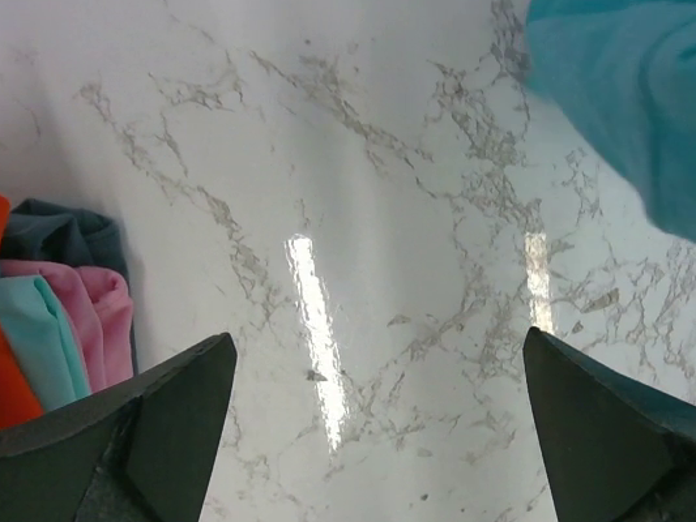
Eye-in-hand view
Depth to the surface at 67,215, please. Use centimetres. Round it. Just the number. 29
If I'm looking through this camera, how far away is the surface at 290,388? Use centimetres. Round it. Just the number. 33
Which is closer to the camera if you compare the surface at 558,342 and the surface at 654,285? surface at 558,342
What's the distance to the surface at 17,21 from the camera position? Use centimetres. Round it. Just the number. 30
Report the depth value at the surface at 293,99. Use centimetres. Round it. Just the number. 30
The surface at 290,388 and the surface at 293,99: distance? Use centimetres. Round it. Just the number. 18
